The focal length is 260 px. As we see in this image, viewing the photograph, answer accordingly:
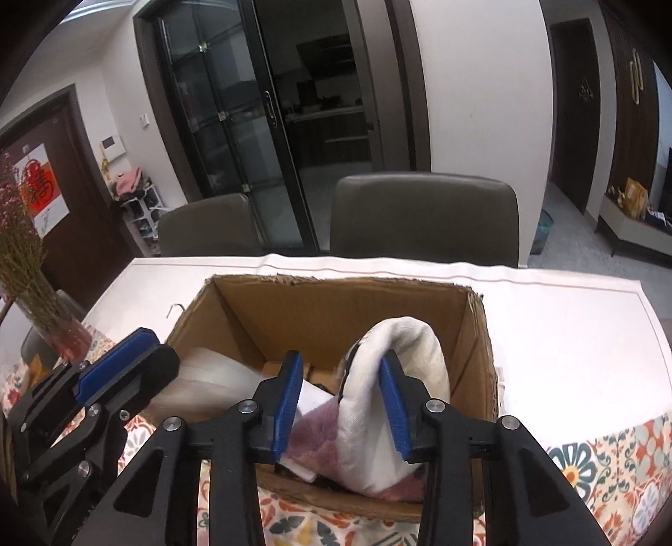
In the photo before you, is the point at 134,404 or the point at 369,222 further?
the point at 369,222

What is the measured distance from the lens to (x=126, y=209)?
139.7 centimetres

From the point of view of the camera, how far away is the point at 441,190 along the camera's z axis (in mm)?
422

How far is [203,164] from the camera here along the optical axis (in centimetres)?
142.4

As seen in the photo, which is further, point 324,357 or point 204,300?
point 324,357

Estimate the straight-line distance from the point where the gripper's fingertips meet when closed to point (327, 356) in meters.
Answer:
0.147

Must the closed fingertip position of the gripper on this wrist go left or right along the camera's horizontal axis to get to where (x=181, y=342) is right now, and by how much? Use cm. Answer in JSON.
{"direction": "left", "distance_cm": 13.6}

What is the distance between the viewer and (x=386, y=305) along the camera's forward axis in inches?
7.64

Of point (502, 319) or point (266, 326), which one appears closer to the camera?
point (266, 326)

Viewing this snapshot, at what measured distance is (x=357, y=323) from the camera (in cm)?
21.7

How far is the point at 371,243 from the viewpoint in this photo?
505 millimetres

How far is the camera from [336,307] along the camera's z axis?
0.210 meters

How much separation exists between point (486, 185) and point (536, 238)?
131.0cm

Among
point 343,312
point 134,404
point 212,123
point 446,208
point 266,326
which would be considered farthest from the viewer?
point 212,123

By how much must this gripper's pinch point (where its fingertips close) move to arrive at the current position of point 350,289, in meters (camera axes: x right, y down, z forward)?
(0.007, -0.036, 0.063)

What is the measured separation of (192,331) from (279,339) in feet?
0.316

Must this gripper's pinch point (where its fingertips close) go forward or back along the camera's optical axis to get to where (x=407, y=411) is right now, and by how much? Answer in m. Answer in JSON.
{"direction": "back", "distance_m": 0.052}

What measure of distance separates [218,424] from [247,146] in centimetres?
158.4

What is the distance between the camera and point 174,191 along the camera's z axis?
147.0cm

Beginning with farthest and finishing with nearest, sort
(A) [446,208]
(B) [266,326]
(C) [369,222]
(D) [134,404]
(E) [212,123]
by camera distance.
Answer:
1. (E) [212,123]
2. (C) [369,222]
3. (A) [446,208]
4. (B) [266,326]
5. (D) [134,404]

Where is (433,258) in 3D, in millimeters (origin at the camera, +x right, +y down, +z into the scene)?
(179, -59, 471)

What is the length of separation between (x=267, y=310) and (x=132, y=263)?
0.807m

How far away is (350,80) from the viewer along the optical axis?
2444 mm

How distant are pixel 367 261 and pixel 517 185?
3.334 feet

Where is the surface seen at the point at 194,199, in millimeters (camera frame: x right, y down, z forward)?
(-1027, -632, 1538)

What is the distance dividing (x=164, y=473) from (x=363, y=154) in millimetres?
3252

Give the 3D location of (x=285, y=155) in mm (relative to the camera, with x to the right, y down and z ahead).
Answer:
(-294, -726, 1251)
